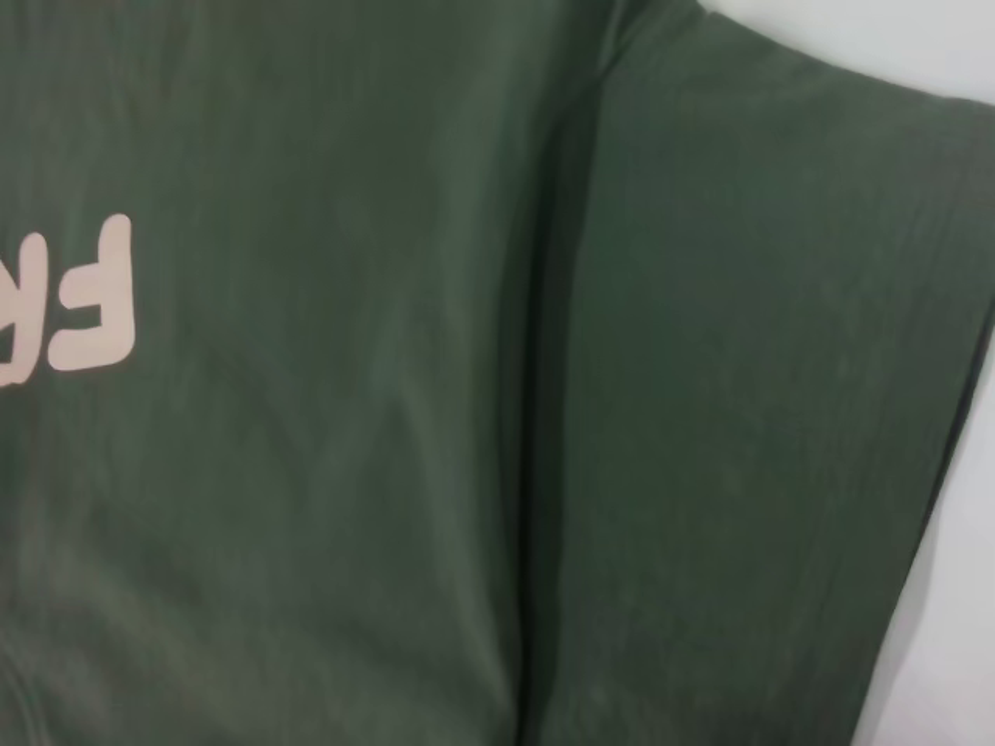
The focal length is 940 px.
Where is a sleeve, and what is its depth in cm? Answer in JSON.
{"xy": [762, 404], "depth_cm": 21.4}
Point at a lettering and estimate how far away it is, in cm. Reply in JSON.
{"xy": [86, 303], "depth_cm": 29.9}
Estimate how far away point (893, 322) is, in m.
0.206
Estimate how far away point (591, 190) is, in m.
0.239
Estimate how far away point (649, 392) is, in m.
0.224
